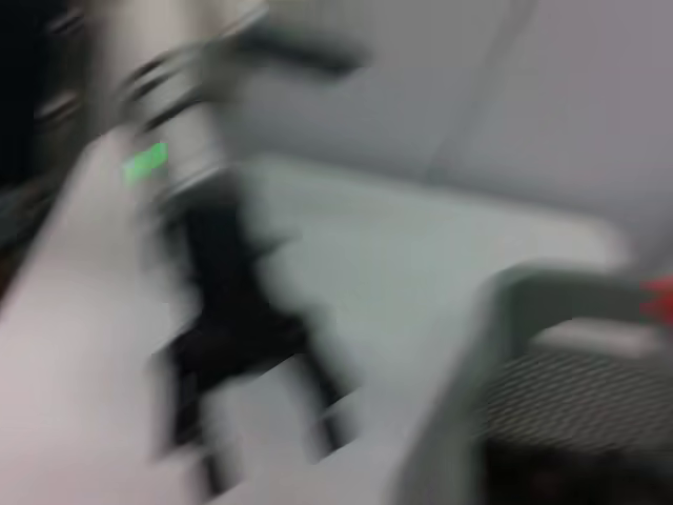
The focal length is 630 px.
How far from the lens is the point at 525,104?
0.681 m

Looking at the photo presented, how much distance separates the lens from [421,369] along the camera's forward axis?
0.568m

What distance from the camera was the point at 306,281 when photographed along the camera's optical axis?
2.004ft

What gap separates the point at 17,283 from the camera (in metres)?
0.539

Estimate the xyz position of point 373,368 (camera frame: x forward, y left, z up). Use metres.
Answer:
(0.556, -0.027, -0.099)

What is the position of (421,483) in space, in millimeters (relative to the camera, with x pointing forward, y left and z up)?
(370, -45, -131)

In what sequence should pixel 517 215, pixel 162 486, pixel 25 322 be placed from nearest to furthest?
pixel 162 486 → pixel 25 322 → pixel 517 215

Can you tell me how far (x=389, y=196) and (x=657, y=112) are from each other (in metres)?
0.296

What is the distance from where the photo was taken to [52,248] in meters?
0.572

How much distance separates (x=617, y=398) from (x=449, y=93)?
363 mm

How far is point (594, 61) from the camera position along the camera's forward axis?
64.5 centimetres

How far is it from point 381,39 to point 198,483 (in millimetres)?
443

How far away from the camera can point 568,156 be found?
721 millimetres

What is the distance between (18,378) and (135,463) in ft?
0.372

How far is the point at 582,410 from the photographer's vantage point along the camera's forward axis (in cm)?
45.6

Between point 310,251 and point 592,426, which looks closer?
point 592,426

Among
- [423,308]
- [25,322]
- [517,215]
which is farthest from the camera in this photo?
[517,215]

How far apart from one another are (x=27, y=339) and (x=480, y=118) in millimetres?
488

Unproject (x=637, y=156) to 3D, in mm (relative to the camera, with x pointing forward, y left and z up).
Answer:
(718, -329, 111)

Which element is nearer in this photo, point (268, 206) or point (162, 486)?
point (162, 486)

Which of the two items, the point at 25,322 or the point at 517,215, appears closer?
the point at 25,322

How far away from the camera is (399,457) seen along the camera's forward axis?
500 mm

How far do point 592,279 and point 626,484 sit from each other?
18.5cm
